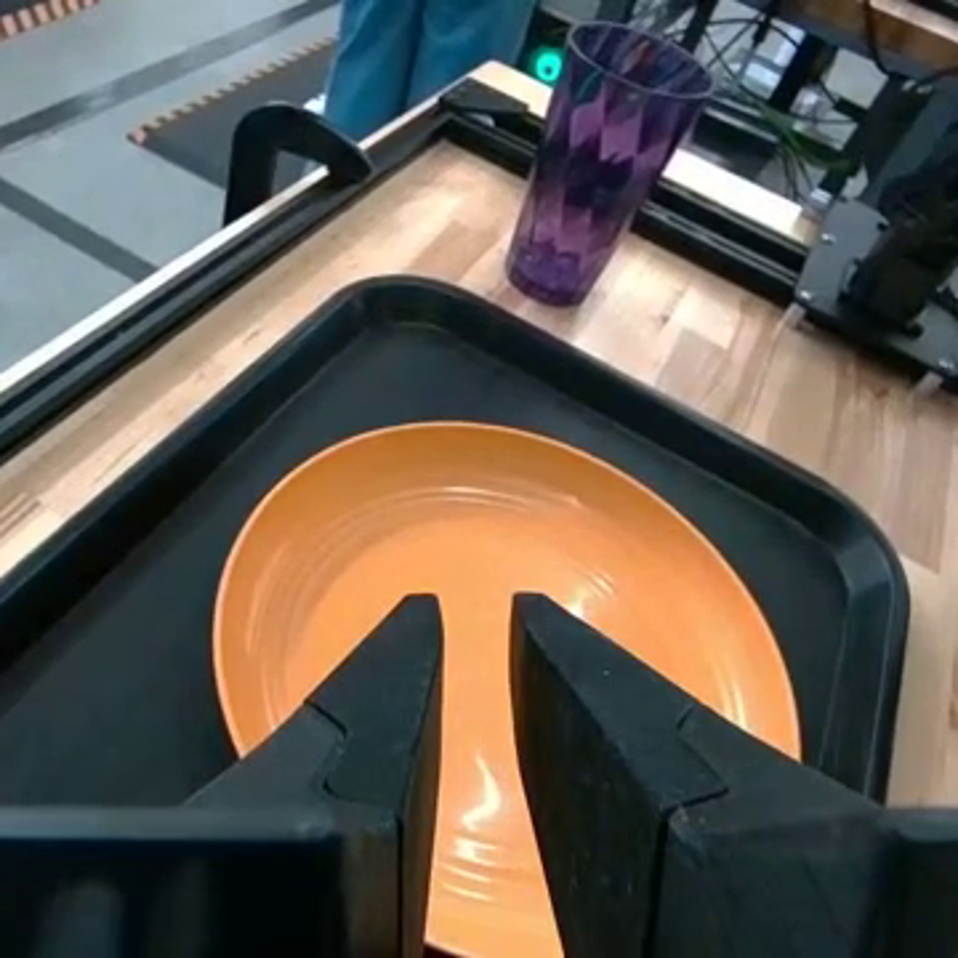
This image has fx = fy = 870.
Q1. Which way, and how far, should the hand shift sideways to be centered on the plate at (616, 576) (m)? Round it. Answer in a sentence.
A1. The lateral offset of the plate at (616, 576) from the gripper fingertips is 0.09 metres right.

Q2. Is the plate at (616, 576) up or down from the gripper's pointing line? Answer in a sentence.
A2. In the gripper's own frame, the vertical direction toward the plate at (616, 576) is down.

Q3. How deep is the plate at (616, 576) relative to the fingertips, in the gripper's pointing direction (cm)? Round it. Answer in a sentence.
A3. Measured along the approach axis, the fingertips are short of the plate at (616, 576) by 29 centimetres.

